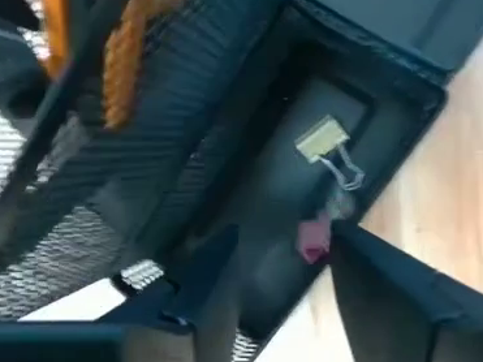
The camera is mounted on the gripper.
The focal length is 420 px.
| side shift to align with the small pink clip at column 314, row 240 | 1.2 cm right. |
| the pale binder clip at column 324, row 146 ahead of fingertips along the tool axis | 4.2 cm. |
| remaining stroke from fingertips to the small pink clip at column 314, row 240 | 3.2 cm. |
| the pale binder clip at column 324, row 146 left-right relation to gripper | Right. |
